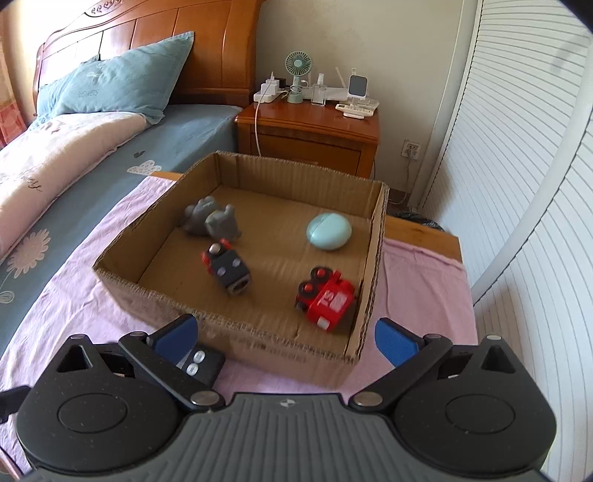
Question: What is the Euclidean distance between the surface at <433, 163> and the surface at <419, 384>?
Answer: 131.2 centimeters

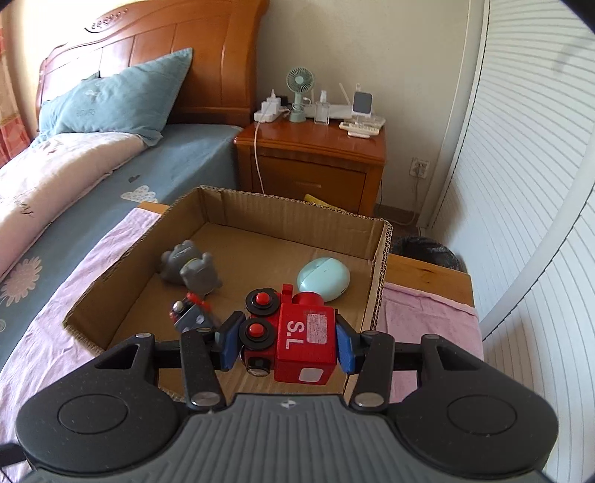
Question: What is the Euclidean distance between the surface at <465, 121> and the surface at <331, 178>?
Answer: 63.4 centimeters

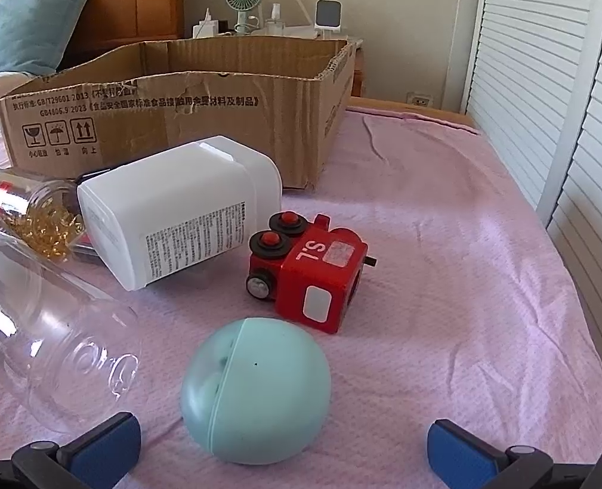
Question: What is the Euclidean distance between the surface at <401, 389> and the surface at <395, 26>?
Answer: 130.8 centimeters

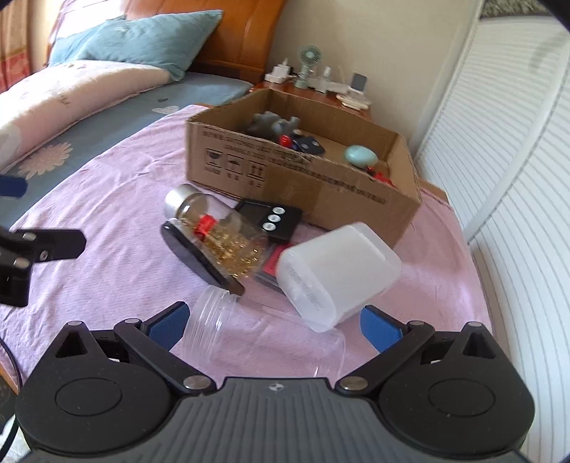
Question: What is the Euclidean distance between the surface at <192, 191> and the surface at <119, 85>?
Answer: 71.0 centimeters

